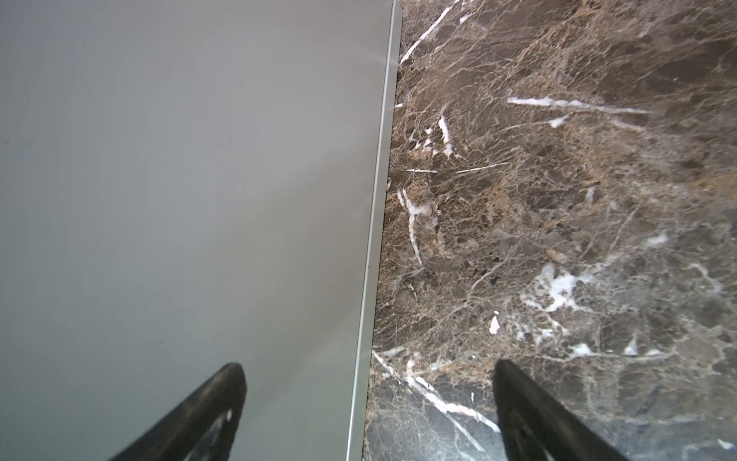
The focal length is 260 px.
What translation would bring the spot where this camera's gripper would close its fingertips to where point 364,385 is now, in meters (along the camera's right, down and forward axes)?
(-0.002, 0.074, 0.125)

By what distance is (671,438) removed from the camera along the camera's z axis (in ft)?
0.433

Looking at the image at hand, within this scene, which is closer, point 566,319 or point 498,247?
point 566,319

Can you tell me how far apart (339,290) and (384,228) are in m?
0.079

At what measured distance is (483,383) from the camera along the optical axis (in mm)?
180

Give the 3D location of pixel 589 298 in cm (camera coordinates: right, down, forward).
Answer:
(13.8, 4.1, 16.0)

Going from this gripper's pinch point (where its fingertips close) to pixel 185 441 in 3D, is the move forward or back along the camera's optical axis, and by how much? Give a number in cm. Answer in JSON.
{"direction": "back", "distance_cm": 2.8}

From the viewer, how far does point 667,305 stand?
0.468ft

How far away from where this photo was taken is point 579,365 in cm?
15.6

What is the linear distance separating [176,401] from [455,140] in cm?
24.4

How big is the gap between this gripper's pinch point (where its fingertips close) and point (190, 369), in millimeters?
77

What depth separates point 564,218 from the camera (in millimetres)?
175

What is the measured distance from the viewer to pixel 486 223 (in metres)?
0.201

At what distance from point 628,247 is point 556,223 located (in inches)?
1.50

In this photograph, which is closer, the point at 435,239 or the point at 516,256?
the point at 516,256

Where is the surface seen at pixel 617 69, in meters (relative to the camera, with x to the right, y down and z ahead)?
(0.171, -0.103, 0.177)

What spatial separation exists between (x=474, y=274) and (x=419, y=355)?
75mm

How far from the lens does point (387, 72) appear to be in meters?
0.265

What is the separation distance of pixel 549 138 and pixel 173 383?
260 mm

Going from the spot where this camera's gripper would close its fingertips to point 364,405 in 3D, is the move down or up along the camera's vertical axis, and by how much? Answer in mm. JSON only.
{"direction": "down", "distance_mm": 90}

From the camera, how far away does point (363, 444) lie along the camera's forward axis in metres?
0.215

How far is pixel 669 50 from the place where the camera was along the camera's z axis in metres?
0.165

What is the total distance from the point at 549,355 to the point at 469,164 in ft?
0.460

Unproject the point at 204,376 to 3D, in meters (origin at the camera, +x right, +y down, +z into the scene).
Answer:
(-0.073, 0.062, 0.114)

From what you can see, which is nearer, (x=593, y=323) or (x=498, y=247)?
(x=593, y=323)
